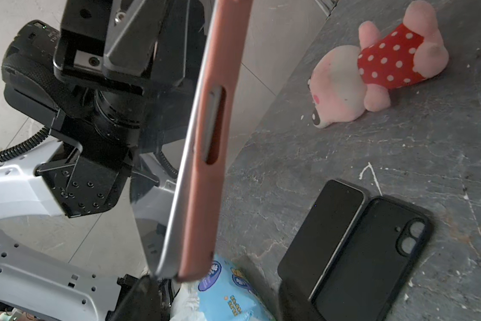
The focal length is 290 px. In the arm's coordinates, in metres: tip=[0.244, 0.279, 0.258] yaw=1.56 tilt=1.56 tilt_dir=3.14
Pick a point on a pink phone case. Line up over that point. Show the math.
Pink phone case: pixel (227, 37)
Where the gripper would land: (222, 289)
Error right in the image ≈ 0.054 m
Error up in the image ≈ 0.021 m
Image right, in the arm's axes = (cos(yaw), sin(yaw)) = (cos(1.56), sin(1.56)) = (0.011, 1.000)
Image up, in the arm's axes = (-sin(yaw), cos(yaw)) = (-1.000, 0.011)
Move = error right × image right + error up × image up = 0.054 × (0.011, 1.000) + 0.021 × (-1.000, 0.011) = (-0.020, 0.054) m
New position = tip + move = (0.244, 0.279) + (-0.020, 0.054) = (0.224, 0.333) m
Length of the move = √((-0.020)² + 0.054²) = 0.058 m
Lined up before the move (within 0.02 m)? 0.058 ≥ 0.02, so no
